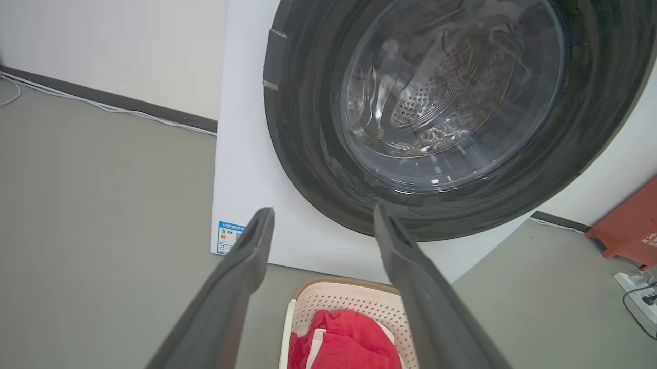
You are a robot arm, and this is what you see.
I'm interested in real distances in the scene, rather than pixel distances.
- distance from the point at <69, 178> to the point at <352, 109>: 79.3 centimetres.
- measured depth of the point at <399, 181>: 44.2 centimetres.
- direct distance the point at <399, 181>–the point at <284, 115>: 22.9 centimetres.
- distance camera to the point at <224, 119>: 37.7 centimetres.
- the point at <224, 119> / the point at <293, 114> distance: 11.2 centimetres.
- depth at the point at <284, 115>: 34.3 centimetres.
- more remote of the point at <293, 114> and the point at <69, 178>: The point at <69, 178>.
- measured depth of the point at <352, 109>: 38.4 centimetres.
